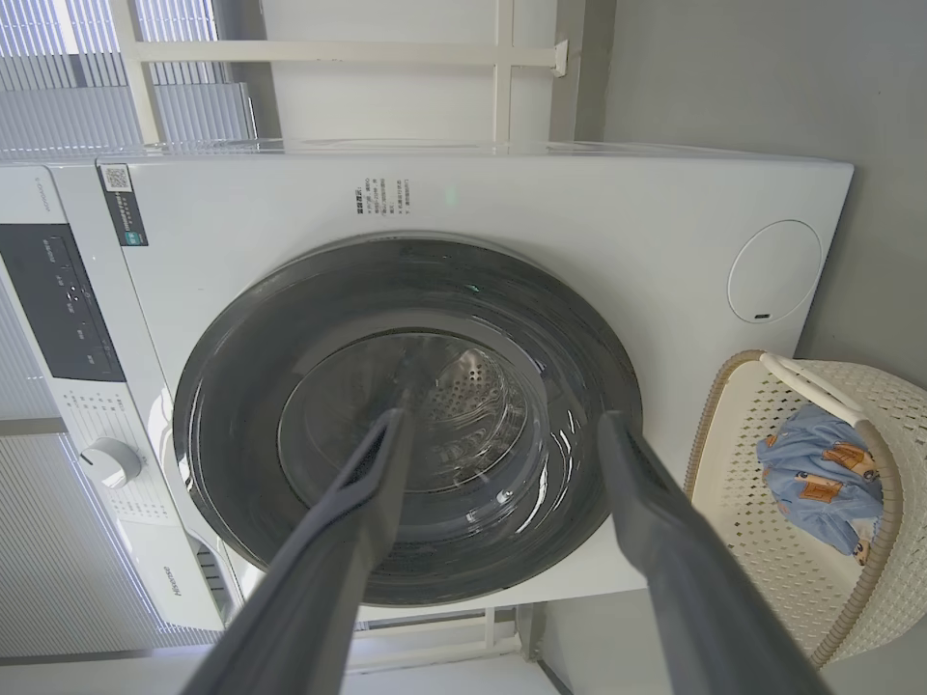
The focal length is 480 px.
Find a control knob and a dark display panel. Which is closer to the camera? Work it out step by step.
Control knob: at (111, 462), depth ≈ 46.9 cm
Dark display panel: at (57, 299), depth ≈ 40.5 cm
Compare the depths: 40.5 < 46.9
Answer: dark display panel
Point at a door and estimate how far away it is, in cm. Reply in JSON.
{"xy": [259, 337], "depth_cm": 40.3}
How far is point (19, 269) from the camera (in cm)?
39.3
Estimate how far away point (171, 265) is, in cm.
40.2
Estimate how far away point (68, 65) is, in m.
0.945
